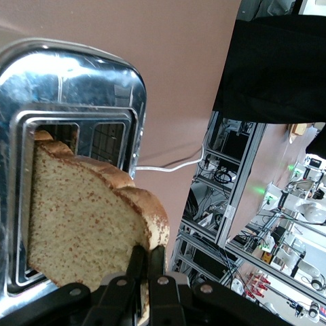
How far back from the lens is the spot at x=163, y=256? Round it.
=> 14 cm
Guess how far the bread at x=90, y=231 is from the lens. Round it.
=> 17 cm
Report the point-to-point distance between the spot at x=194, y=46 and the bread at x=90, y=231. Round it.
=> 53 cm
Of the two, the spot at x=14, y=247 and the spot at x=29, y=122, which one is farther back?
=> the spot at x=14, y=247
camera to the spot at x=72, y=48 distance pls
Round it.
=> 19 cm
